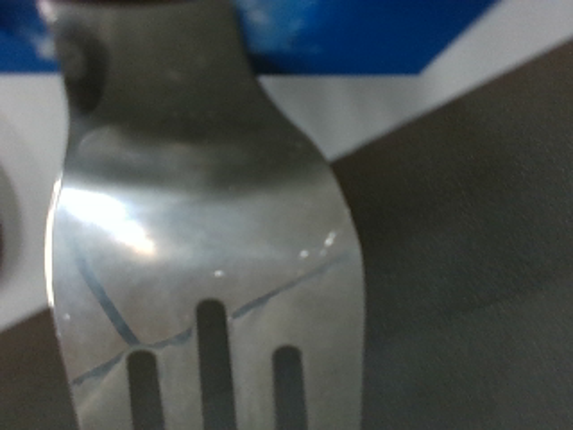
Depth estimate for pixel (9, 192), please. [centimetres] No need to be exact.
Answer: 15
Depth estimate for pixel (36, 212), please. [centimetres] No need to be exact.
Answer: 16
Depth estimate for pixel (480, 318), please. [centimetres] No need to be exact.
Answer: 28
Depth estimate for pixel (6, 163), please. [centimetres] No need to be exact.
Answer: 15
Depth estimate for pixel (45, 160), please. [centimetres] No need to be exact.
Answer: 15
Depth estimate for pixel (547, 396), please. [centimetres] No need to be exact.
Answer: 23
